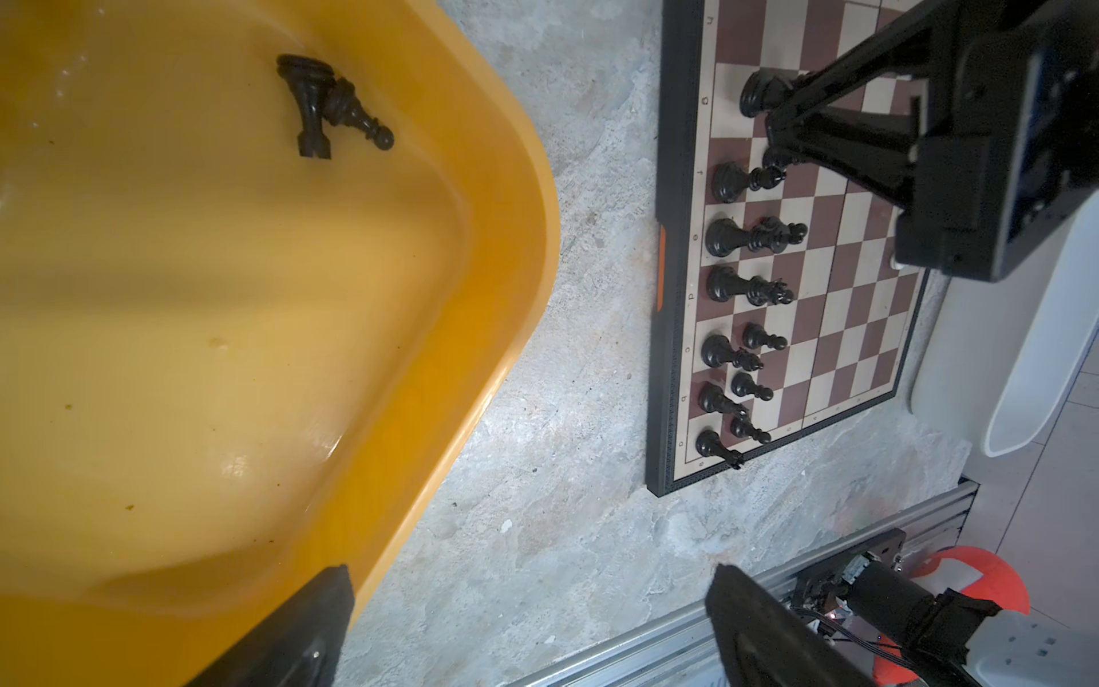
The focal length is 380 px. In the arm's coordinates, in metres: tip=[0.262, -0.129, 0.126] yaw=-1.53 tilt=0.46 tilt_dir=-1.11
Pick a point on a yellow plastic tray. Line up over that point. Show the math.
Yellow plastic tray: pixel (269, 318)
Spot straight below the gripper: (431, 411)
Gap right in the image: about -0.062 m
Gap up in the image: about 0.050 m
Image right, in the arm's axes = (cos(yaw), sin(yaw)) = (cos(-1.53), sin(-1.53)) = (0.041, -0.999)
Image up, in the arm's axes = (-sin(yaw), cos(yaw)) = (0.999, 0.041)
Move = gap right * image right + gap up * image up = -0.062 * (0.041, -0.999) + 0.050 * (0.999, 0.041) = (0.047, 0.064) m
New position = tip + move = (0.262, -0.129) + (0.047, 0.064) = (0.309, -0.065) m
Length of the move = sqrt(0.047^2 + 0.064^2) = 0.079 m
Lined up before the move (within 0.02 m)? 0.079 >= 0.02, so no
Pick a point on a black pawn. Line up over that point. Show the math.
Black pawn: pixel (753, 337)
Spot straight below the gripper: (431, 411)
Gap right in the image: about 0.206 m
Gap up in the image: about 0.023 m
Image right, in the arm's axes = (cos(yaw), sin(yaw)) = (cos(-1.53), sin(-1.53)) = (0.041, -0.999)
Image up, in the arm's axes = (-sin(yaw), cos(yaw)) = (0.999, 0.041)
Move = gap right * image right + gap up * image up = 0.206 * (0.041, -0.999) + 0.023 * (0.999, 0.041) = (0.031, -0.205) m
New position = tip + move = (0.262, -0.129) + (0.031, -0.205) = (0.293, -0.334) m
Length of the move = sqrt(0.031^2 + (-0.205)^2) = 0.207 m
Lined up before the move (within 0.02 m)? 0.207 >= 0.02, so no
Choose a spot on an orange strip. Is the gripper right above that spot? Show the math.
Orange strip: pixel (661, 225)
Spot straight below the gripper: (431, 411)
Gap right in the image: about 0.134 m
Gap up in the image: about 0.087 m
Image right, in the arm's axes = (cos(yaw), sin(yaw)) = (cos(-1.53), sin(-1.53)) = (0.041, -0.999)
Image up, in the arm's axes = (-sin(yaw), cos(yaw)) = (0.999, 0.041)
Move = gap right * image right + gap up * image up = 0.134 * (0.041, -0.999) + 0.087 * (0.999, 0.041) = (0.092, -0.130) m
New position = tip + move = (0.262, -0.129) + (0.092, -0.130) = (0.354, -0.259) m
Length of the move = sqrt(0.092^2 + (-0.130)^2) = 0.159 m
Lined up (within 0.02 m)? 0.159 >= 0.02, so no
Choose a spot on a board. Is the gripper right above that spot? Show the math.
Board: pixel (845, 323)
Spot straight below the gripper: (431, 411)
Gap right in the image: about 0.317 m
Gap up in the image: about 0.023 m
Image right, in the arm's axes = (cos(yaw), sin(yaw)) = (cos(-1.53), sin(-1.53)) = (0.041, -0.999)
Image up, in the arm's axes = (-sin(yaw), cos(yaw)) = (0.999, 0.041)
Move = gap right * image right + gap up * image up = 0.317 * (0.041, -0.999) + 0.023 * (0.999, 0.041) = (0.036, -0.316) m
New position = tip + move = (0.262, -0.129) + (0.036, -0.316) = (0.298, -0.445) m
Length of the move = sqrt(0.036^2 + (-0.316)^2) = 0.318 m
Lined up (within 0.02 m)? 0.318 >= 0.02, so no
